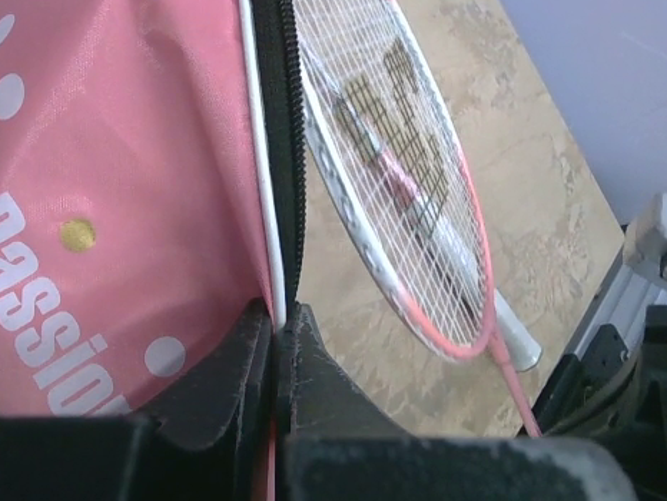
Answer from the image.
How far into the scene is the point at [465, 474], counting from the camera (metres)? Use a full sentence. In this image, the depth of the point at [465, 474] is roughly 0.032 metres.
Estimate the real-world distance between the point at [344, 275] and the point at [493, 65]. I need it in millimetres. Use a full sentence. As the crow flies, the point at [344, 275] to the point at [493, 65] is 325 millimetres.
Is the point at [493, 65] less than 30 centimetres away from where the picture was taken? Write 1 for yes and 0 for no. 0
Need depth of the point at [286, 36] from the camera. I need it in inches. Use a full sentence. The point at [286, 36] has a depth from the camera of 5.0 inches.
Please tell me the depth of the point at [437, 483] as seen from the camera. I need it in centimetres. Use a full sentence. Looking through the camera, the point at [437, 483] is about 3.2 centimetres away.
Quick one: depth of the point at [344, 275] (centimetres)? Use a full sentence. The point at [344, 275] sits 38.1 centimetres from the camera.
